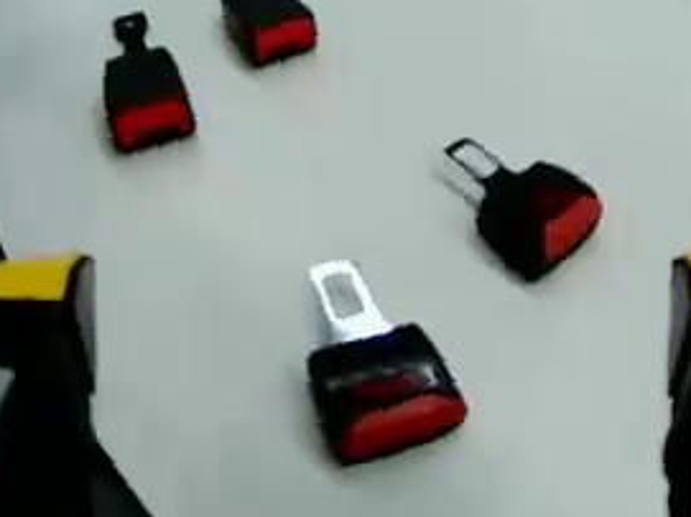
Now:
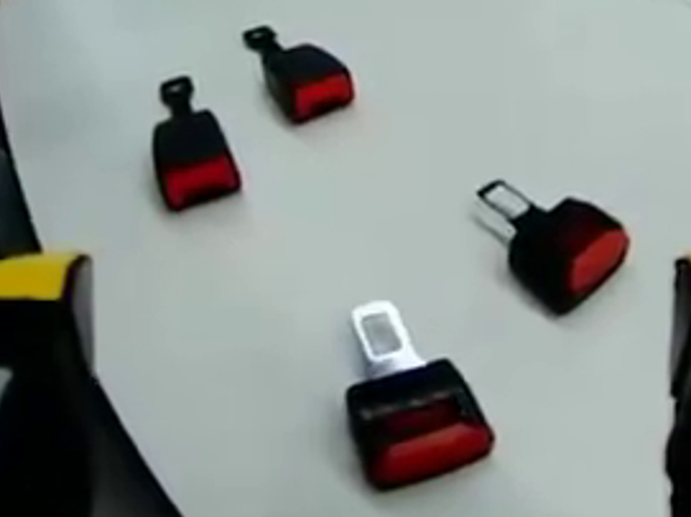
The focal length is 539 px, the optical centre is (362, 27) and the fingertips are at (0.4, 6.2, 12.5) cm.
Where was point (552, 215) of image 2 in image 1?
[522, 178]
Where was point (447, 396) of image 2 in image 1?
[418, 365]
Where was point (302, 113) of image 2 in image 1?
[261, 56]
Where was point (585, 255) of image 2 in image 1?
[557, 222]
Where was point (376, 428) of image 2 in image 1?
[342, 399]
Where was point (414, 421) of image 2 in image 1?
[383, 391]
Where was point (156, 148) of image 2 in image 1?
[107, 86]
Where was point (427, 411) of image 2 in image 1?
[397, 381]
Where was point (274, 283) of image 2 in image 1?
[228, 237]
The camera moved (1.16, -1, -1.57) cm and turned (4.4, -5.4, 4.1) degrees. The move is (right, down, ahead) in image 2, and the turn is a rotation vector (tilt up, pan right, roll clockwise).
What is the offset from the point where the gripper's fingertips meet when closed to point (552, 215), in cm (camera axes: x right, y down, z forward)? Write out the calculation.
Match in image 1: (522, 178)
Lens distortion: too large to triangulate
Depth by eye ≈ 24.7 cm
Right of the camera ≈ 9.5 cm
Down from the camera ≈ 9.4 cm
From the fingertips = (right, down, depth) - fingertips = (9.5, 9.4, 24.7) - (0.4, 6.2, 12.5) = (9.1, 3.2, 12.2) cm
Would the fingertips close on that exact spot? no
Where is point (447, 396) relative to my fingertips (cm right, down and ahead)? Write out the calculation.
Match in image 1: (418, 365)
Lens distortion: too large to triangulate
Depth by eye ≈ 16.8 cm
Right of the camera ≈ 3.2 cm
Down from the camera ≈ 14.0 cm
From the fingertips = (right, down, depth) - fingertips = (3.2, 14.0, 16.8) - (0.4, 6.2, 12.5) = (2.8, 7.8, 4.3) cm
Would the fingertips close on that exact spot? no
